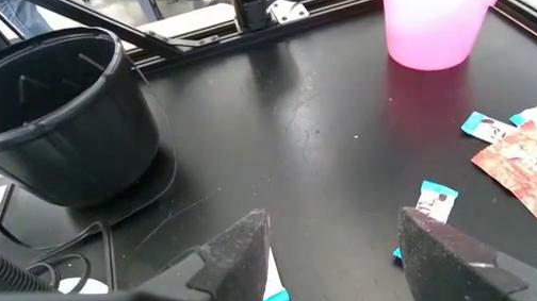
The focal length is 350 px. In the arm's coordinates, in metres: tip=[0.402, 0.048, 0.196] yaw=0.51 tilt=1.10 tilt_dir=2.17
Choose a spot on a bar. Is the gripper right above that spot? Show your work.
Bar: pixel (434, 201)
Where the gripper would land: below the picture
Gap right in the picture ≈ 0.082 m
Gap up in the picture ≈ 0.134 m
Picture right, in the arm's axes = (cos(yaw), sin(yaw)) = (cos(0.51), sin(0.51)) = (0.873, 0.488)
Picture up, in the arm's axes = (-sin(yaw), cos(yaw)) = (-0.488, 0.873)
Move = gap right × picture right + gap up × picture up = 0.082 × (0.873, 0.488) + 0.134 × (-0.488, 0.873) = (0.006, 0.157) m
New position = tip + move = (0.402, 0.048) + (0.006, 0.157) = (0.408, 0.205) m
Length of the move = √(0.006² + 0.157²) = 0.157 m
Lined up (within 0.02 m)? 0.157 ≥ 0.02, so no
